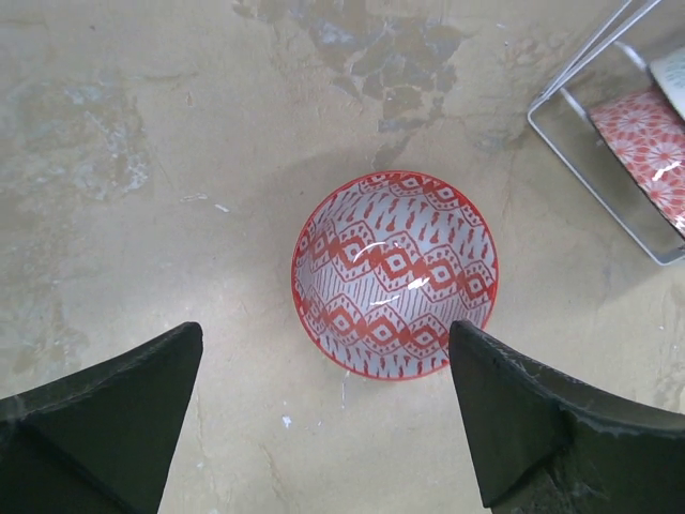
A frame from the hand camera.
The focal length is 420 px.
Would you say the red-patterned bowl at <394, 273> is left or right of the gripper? right
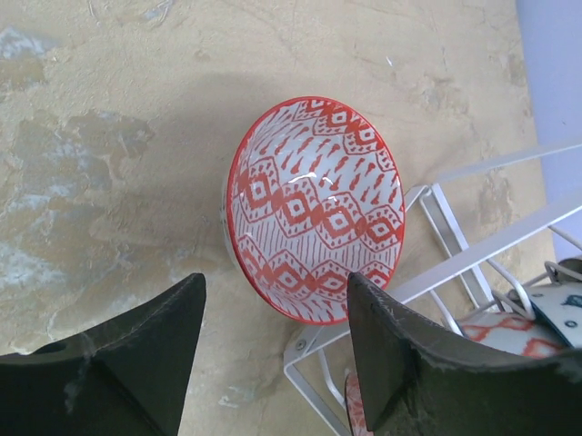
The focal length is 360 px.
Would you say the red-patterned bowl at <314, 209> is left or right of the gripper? right
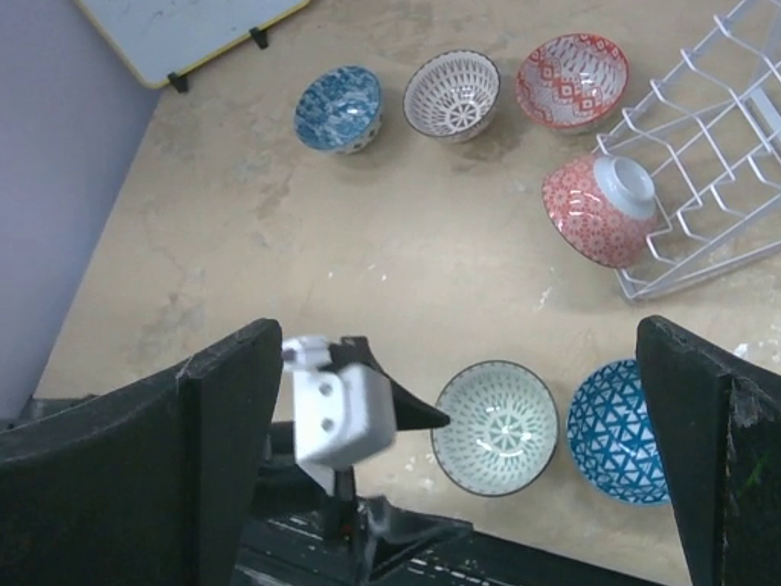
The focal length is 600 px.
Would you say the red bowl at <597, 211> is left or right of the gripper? right
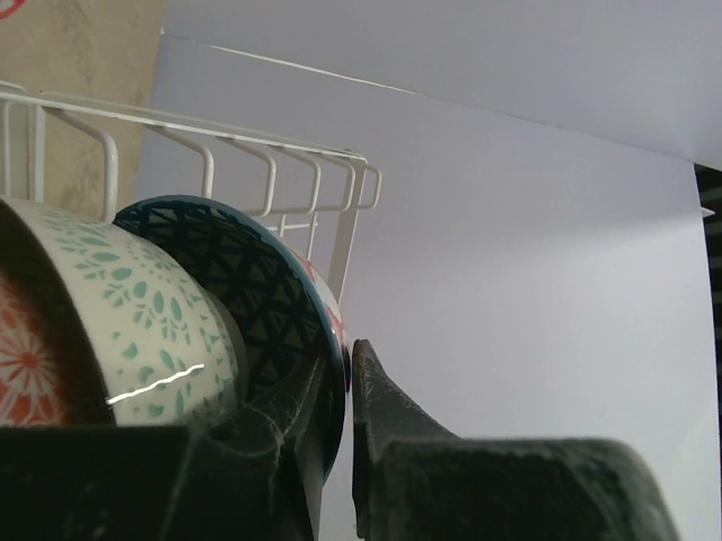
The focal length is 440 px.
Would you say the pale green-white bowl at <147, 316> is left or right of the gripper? left
